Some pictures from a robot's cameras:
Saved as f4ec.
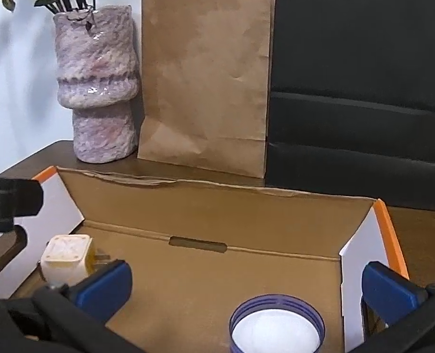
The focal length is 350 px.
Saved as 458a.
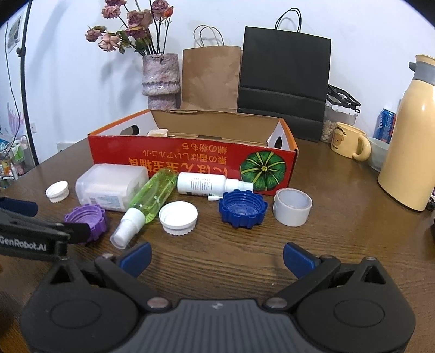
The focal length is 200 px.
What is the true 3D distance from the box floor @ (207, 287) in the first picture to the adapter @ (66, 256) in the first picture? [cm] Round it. approx. 13cm
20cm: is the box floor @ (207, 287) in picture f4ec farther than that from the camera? yes
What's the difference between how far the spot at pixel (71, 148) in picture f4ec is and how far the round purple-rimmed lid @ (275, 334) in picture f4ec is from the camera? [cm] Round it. approx. 38cm
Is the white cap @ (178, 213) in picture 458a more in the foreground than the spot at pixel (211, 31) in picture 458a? yes
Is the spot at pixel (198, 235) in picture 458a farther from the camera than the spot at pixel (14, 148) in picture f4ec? no
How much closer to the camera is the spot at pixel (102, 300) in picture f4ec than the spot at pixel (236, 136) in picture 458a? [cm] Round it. 36cm
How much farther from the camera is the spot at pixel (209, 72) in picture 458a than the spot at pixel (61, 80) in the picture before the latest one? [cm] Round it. 8cm
